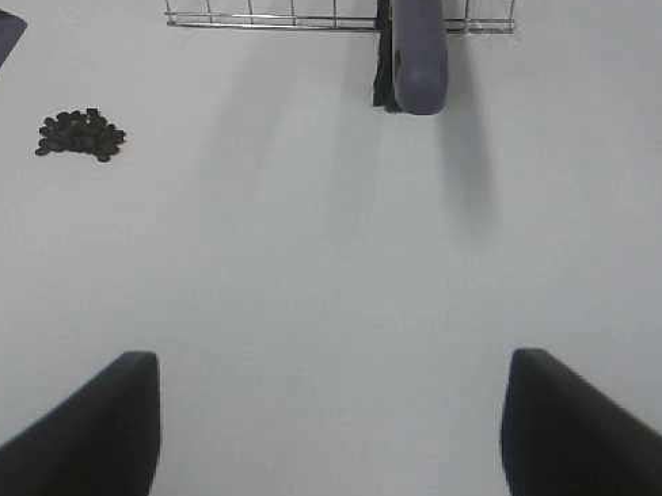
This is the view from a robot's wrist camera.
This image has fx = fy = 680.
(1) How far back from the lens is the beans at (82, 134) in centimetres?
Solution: 50.7 cm
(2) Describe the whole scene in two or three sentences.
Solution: A mostly bare, pale surface fills the view, with a small cluster of dark pieces near the upper left. Along the top edge are part of a metal wire rack and a dark, rounded object, with a bit of another dark object in the top left corner. Two blurry dark gripper fingers show at the bottom corners.
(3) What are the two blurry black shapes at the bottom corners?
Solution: They look like the fingers of the gripper.
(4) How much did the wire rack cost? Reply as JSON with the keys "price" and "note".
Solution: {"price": null, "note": "The price can't be told from the photo."}
